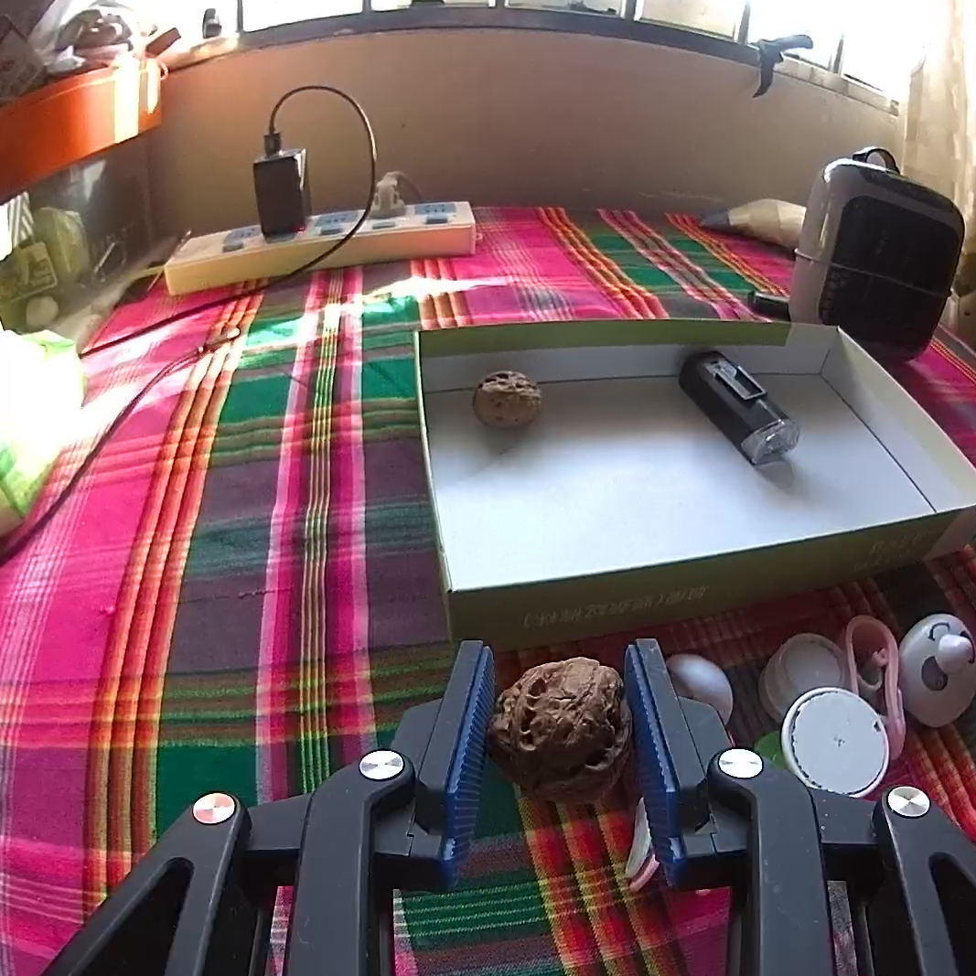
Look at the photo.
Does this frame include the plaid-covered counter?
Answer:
Yes
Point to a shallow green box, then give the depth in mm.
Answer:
(x=603, y=605), 168 mm
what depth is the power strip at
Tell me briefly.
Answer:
Close to 362 mm.
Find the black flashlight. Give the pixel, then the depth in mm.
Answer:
(x=738, y=406), 249 mm
